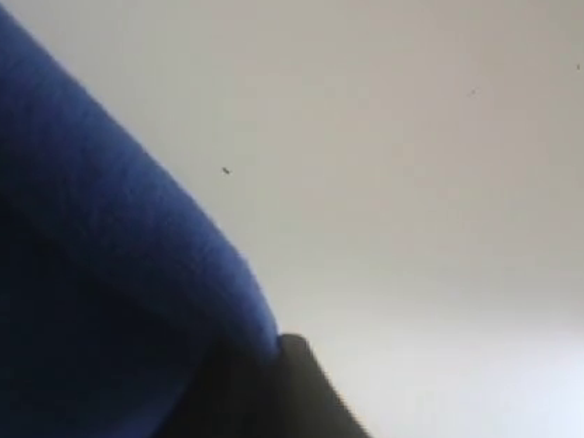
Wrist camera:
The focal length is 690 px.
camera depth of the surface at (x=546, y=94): 258 mm
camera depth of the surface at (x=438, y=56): 223 mm
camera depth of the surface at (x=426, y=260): 213 mm
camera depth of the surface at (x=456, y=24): 229 mm
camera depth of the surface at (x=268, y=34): 181 mm
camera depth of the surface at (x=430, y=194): 216 mm
